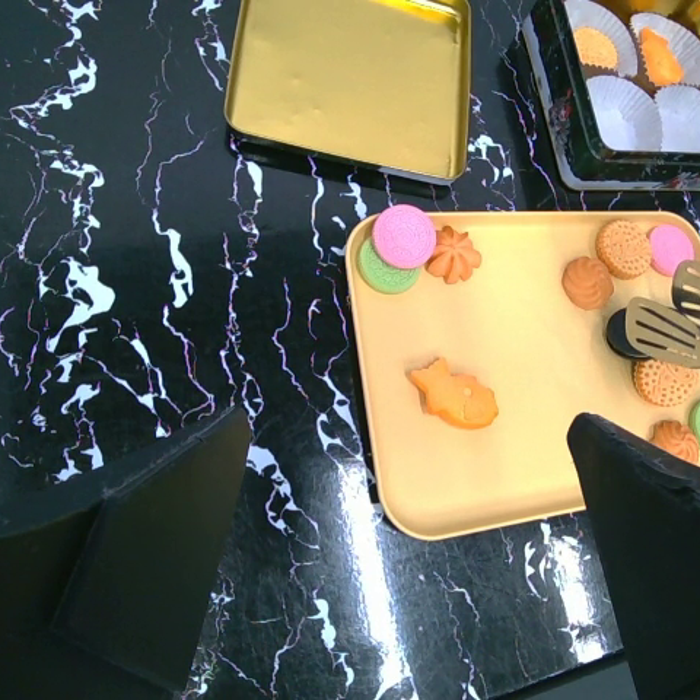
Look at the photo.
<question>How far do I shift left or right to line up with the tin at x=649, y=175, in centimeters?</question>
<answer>Right by 18.5 cm.</answer>
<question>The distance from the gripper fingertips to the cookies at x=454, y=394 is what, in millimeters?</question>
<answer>Approximately 226 mm.</answer>
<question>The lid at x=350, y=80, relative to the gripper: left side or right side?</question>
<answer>Left.</answer>
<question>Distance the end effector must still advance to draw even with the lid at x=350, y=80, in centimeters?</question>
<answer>Approximately 35.3 cm.</answer>
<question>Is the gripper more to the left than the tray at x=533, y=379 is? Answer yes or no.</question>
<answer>Yes.</answer>
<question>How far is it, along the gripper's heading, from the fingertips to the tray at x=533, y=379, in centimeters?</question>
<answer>Approximately 17.1 cm.</answer>
